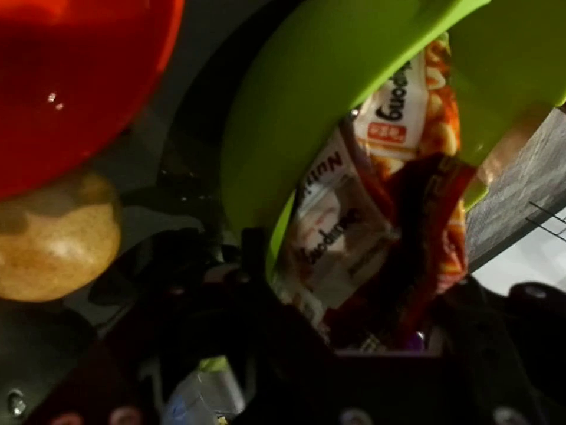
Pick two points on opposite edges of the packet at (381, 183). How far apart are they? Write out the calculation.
Real span: about 5.1 cm
Opposite edges: (329, 138), (465, 256)
Apparent span = sqrt((465 - 329)^2 + (256 - 138)^2) = 180 px
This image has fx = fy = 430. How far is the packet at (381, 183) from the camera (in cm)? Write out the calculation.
Distance from the camera = focal length * real span / apparent span = 430 * 5.1 / 180 = 12.2 cm
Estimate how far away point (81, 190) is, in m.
0.174
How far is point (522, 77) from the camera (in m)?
0.223
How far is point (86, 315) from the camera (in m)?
0.322
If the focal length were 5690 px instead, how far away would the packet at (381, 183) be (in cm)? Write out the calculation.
Distance from the camera = focal length * real span / apparent span = 5690 * 5.1 / 180 = 161.2 cm
